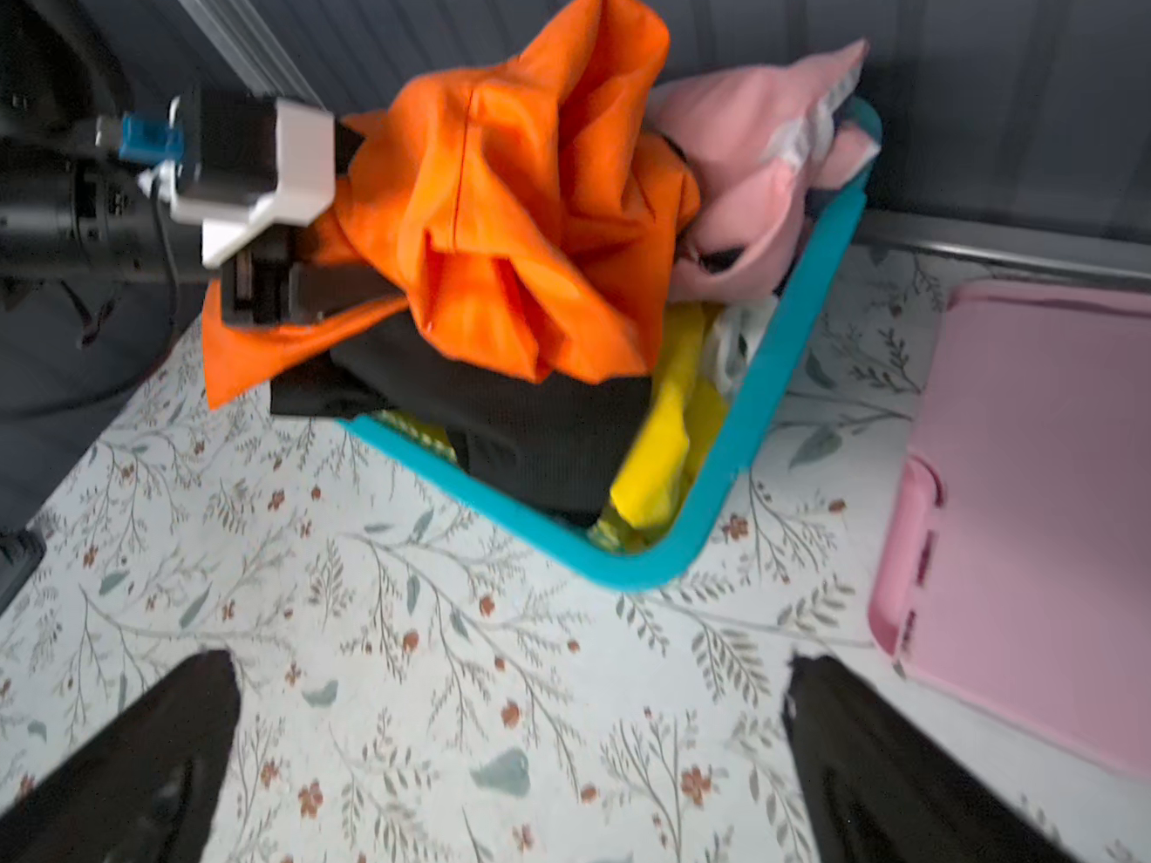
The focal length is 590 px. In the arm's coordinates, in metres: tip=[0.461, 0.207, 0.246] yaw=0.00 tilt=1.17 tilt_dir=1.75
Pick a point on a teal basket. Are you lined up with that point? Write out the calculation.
Teal basket: at (747, 419)
Spot straight below the gripper: (722, 795)
Offset right in the picture ≈ 0.047 m
Offset up in the picture ≈ 0.110 m
Picture right, in the arm's axes = (cos(yaw), sin(yaw)) = (cos(0.00), sin(0.00)) = (1.000, 0.000)
Picture up, in the arm's axes = (-sin(yaw), cos(yaw)) = (0.000, 1.000)
Move = offset right * picture right + offset up * picture up = 0.047 * (1.000, 0.000) + 0.110 * (0.000, 1.000) = (0.047, 0.110) m
Goal = tip + move = (0.461, 0.207) + (0.047, 0.110) = (0.508, 0.317) m
Length of the move = sqrt(0.047^2 + 0.110^2) = 0.120 m
Lined up (within 0.02 m)? 0.120 >= 0.02, so no
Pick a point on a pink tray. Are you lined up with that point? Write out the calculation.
Pink tray: at (1080, 491)
Spot straight below the gripper: (722, 795)
Offset right in the picture ≈ 0.171 m
Offset up in the picture ≈ 0.095 m
Picture right, in the arm's axes = (cos(yaw), sin(yaw)) = (cos(0.00), sin(0.00)) = (1.000, 0.000)
Picture up, in the arm's axes = (-sin(yaw), cos(yaw)) = (0.000, 1.000)
Move = offset right * picture right + offset up * picture up = 0.171 * (1.000, 0.000) + 0.095 * (0.000, 1.000) = (0.171, 0.095) m
Goal = tip + move = (0.461, 0.207) + (0.171, 0.095) = (0.632, 0.302) m
Length of the move = sqrt(0.171^2 + 0.095^2) = 0.196 m
Lined up (within 0.02 m)? 0.196 >= 0.02, so no
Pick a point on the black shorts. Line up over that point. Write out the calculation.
Black shorts: at (521, 399)
Spot straight below the gripper: (722, 795)
Offset right in the picture ≈ -0.037 m
Offset up in the picture ≈ 0.116 m
Picture right, in the arm's axes = (cos(yaw), sin(yaw)) = (cos(0.00), sin(0.00)) = (1.000, 0.000)
Picture up, in the arm's axes = (-sin(yaw), cos(yaw)) = (0.000, 1.000)
Move = offset right * picture right + offset up * picture up = -0.037 * (1.000, 0.000) + 0.116 * (0.000, 1.000) = (-0.037, 0.116) m
Goal = tip + move = (0.461, 0.207) + (-0.037, 0.116) = (0.424, 0.323) m
Length of the move = sqrt((-0.037)^2 + 0.116^2) = 0.122 m
Lined up already (within 0.02 m)? 0.122 >= 0.02, so no
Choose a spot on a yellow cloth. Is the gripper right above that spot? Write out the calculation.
Yellow cloth: at (664, 419)
Spot straight below the gripper: (722, 795)
Offset right in the picture ≈ 0.015 m, ignoring height (the point only appears left of the landing spot because of the viewpoint)
Offset up in the picture ≈ 0.115 m
Picture right, in the arm's axes = (cos(yaw), sin(yaw)) = (cos(0.00), sin(0.00)) = (1.000, 0.000)
Picture up, in the arm's axes = (-sin(yaw), cos(yaw)) = (0.000, 1.000)
Move = offset right * picture right + offset up * picture up = 0.015 * (1.000, 0.000) + 0.115 * (0.000, 1.000) = (0.015, 0.115) m
Goal = tip + move = (0.461, 0.207) + (0.015, 0.115) = (0.476, 0.322) m
Length of the move = sqrt(0.015^2 + 0.115^2) = 0.116 m
Lined up (within 0.02 m)? 0.116 >= 0.02, so no
